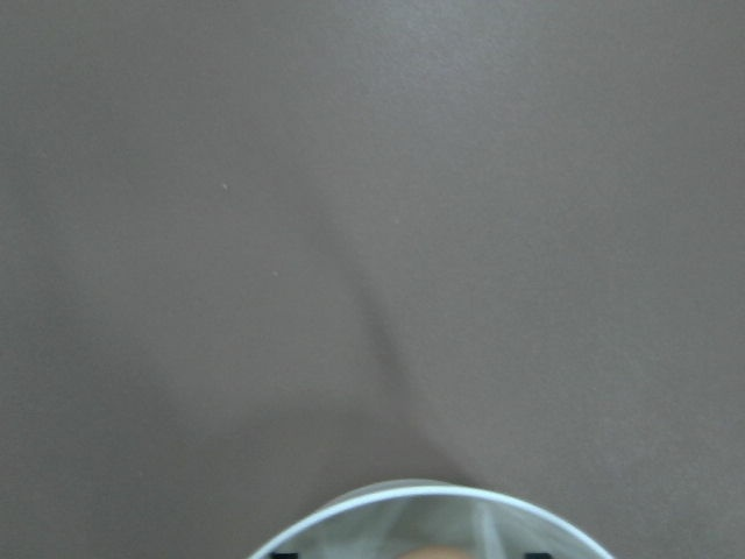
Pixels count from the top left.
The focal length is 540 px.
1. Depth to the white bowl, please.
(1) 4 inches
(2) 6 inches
2
